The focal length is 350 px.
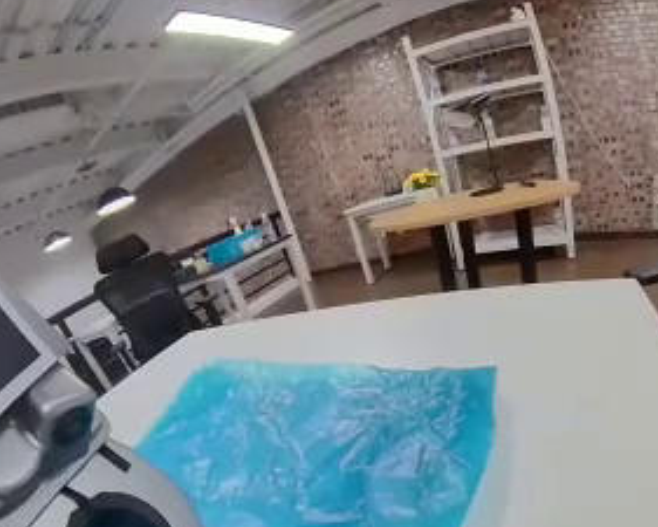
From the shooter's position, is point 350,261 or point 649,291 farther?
point 350,261

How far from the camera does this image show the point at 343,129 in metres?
4.118

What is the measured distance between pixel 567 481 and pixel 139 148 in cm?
607.4

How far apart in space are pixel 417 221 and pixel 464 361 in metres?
1.208

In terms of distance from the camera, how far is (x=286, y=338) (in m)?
0.511

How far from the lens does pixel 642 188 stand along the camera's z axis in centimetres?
271.7

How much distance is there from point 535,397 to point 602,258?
3.096 metres

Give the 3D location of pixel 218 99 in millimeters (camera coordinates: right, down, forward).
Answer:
(-1383, -2170, 4661)

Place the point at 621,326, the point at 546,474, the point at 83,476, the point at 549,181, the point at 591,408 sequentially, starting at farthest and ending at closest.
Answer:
1. the point at 549,181
2. the point at 621,326
3. the point at 591,408
4. the point at 546,474
5. the point at 83,476

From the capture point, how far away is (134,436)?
1.234 feet

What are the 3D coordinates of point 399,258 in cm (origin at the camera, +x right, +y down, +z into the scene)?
(81.1, -7.2, 418.3)

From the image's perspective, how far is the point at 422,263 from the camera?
12.213ft

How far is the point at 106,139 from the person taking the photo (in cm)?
459.9

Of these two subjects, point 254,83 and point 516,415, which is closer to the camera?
point 516,415

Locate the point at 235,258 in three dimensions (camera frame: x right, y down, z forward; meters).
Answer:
(-0.700, -0.053, 2.705)

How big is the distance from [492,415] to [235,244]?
2784mm

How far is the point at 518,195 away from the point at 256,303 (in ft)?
10.846

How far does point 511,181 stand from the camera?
11.061 ft

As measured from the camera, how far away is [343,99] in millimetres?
4016

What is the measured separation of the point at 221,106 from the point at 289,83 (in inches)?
39.29

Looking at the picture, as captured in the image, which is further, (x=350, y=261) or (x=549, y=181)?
(x=350, y=261)

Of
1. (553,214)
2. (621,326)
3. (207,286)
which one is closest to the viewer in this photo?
(621,326)

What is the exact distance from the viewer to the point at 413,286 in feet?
10.216
